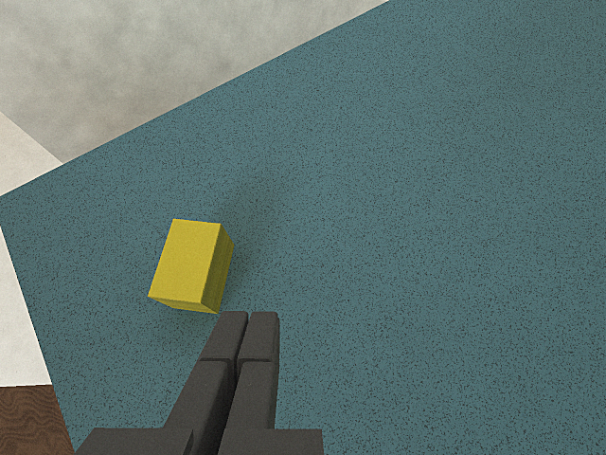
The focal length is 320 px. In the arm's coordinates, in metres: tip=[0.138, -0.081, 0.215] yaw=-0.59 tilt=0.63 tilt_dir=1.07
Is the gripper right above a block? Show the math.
Block: pixel (193, 266)
Going straight down, the gripper lands at: (285, 359)
Offset right in the image: about -0.072 m
Offset up in the image: about 0.066 m
Image right, in the arm's axes = (cos(yaw), sin(yaw)) = (cos(-0.59), sin(-0.59)) = (0.831, -0.556)
Image up, in the arm's axes = (-sin(yaw), cos(yaw)) = (0.556, 0.831)
Move = offset right * image right + offset up * image up = -0.072 * (0.831, -0.556) + 0.066 * (0.556, 0.831) = (-0.023, 0.095) m
Target = tip + move = (0.138, -0.081) + (-0.023, 0.095) = (0.115, 0.014) m
Length of the move = sqrt((-0.023)^2 + 0.095^2) = 0.098 m
Lined up (within 0.02 m)? 0.098 >= 0.02, so no
